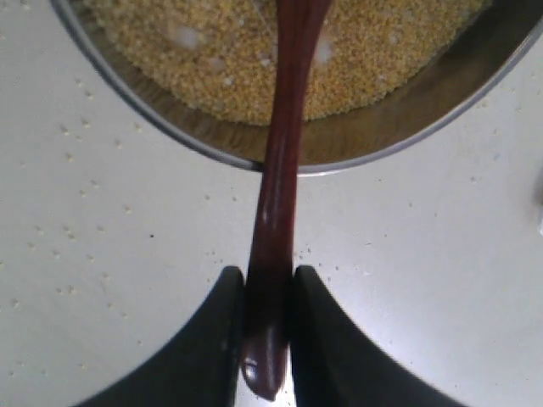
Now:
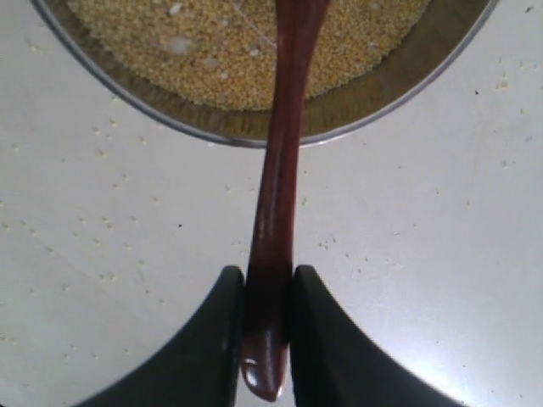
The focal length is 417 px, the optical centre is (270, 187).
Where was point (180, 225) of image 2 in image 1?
[151, 236]
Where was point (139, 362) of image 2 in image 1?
[94, 377]
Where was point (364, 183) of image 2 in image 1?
[344, 195]
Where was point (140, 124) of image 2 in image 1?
[117, 126]
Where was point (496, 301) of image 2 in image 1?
[448, 305]
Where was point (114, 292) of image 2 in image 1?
[72, 306]
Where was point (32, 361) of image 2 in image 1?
out of view
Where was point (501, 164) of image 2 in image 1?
[469, 180]
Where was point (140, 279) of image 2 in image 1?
[102, 292]
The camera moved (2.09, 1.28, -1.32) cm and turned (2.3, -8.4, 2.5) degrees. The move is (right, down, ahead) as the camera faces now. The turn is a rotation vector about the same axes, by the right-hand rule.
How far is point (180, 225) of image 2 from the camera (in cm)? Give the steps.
Match in image 1: (151, 236)
Lens distortion: small
Corrected for the turn = (151, 236) rotated by (-2.3, 8.4, -2.5) degrees = (217, 255)
Disparity in x = 217 − 180 = 37 px
Pixels from centre = 217 − 270 = -53 px
Depth = (focal length × move right − pixels from centre × move ahead) ÷ disparity = (417 × 2.09 − (-53) × (-1.32)) ÷ 37 = (871.53 − 69.96) ÷ 37 = 801.57 ÷ 37 = 21.7 cm
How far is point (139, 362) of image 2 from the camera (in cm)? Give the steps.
Match in image 1: (94, 377)
Lens distortion: small
Corrected for the turn = (94, 377) rotated by (-2.3, 8.4, -2.5) degrees = (168, 394)
Disparity in y = 394 − 362 = 32 px
Pixels from centre = 394 − 187 = 207 px
Depth = (focal length × move down − pixels from centre × move ahead) ÷ disparity = (417 × 1.28 − 207 × (-1.32)) ÷ 32 = (533.76 − (-273.24)) ÷ 32 = 807 ÷ 32 = 25.2 cm
